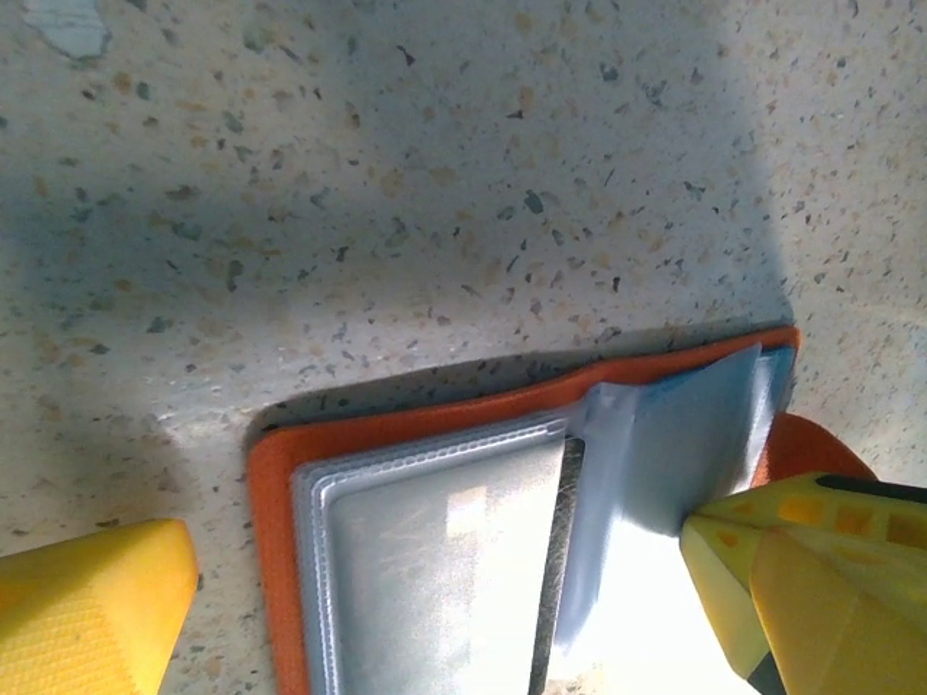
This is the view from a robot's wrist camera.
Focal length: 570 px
1. is the orange-red folding wallet at (800, 448) more right than the gripper fingers
[A] Yes
[B] No
A
2. What distance is the orange-red folding wallet at (800, 448) from the camera at?
[A] 0.169 m
[B] 0.114 m
[C] 0.076 m
A
